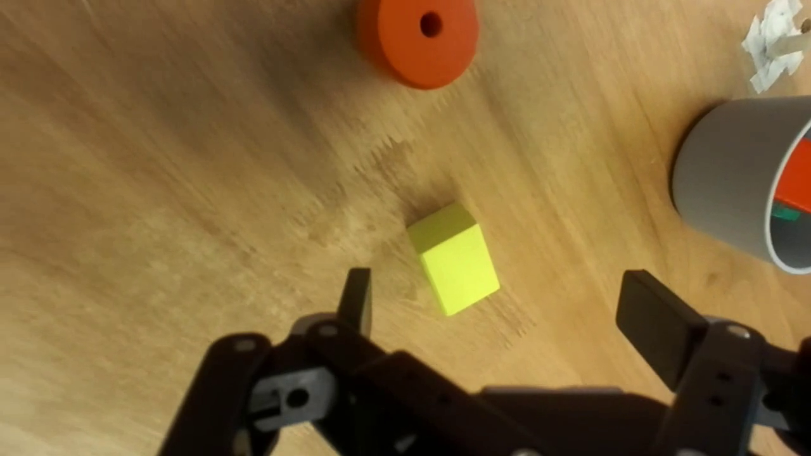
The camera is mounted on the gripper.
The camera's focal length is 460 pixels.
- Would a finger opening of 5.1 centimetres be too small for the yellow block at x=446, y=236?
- no
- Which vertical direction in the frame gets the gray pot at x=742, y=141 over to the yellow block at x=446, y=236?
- down
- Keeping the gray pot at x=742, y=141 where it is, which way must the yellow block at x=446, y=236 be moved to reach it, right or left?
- right
